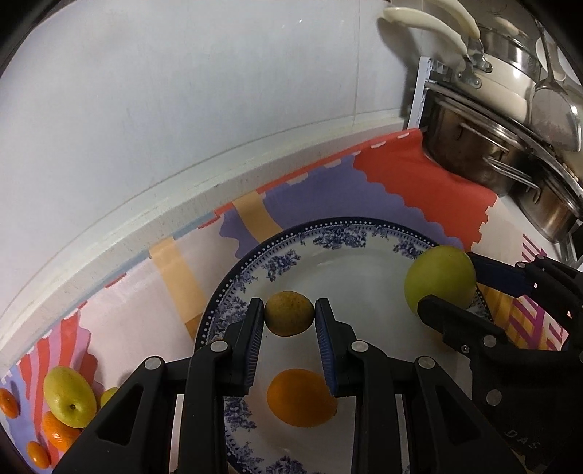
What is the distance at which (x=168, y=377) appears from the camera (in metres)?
0.061

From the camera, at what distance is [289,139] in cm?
21.1

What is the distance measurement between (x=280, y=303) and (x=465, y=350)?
95mm

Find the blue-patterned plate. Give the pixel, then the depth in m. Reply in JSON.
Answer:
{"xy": [287, 255], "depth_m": 0.169}

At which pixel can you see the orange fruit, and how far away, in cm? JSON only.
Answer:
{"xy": [300, 397], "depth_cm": 9.1}

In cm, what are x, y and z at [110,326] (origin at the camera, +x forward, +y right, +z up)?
(13.6, -15.0, -6.6)

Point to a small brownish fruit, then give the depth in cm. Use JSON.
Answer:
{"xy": [289, 313], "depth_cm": 10.8}

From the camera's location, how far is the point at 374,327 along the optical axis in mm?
138

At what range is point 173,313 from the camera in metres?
0.150

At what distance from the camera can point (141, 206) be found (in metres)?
0.155

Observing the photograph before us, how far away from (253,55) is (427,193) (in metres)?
0.240

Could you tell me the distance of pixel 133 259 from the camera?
161mm

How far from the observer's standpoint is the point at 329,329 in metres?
0.088

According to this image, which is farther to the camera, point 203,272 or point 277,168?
point 277,168

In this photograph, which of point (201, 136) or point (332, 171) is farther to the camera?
point (332, 171)

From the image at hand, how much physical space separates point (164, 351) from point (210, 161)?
0.519 ft

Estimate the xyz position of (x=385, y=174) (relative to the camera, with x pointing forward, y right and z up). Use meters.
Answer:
(0.250, 0.119, 0.091)

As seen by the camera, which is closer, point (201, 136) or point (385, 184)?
point (201, 136)

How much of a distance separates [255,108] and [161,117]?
0.269ft

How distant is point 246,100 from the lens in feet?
0.517
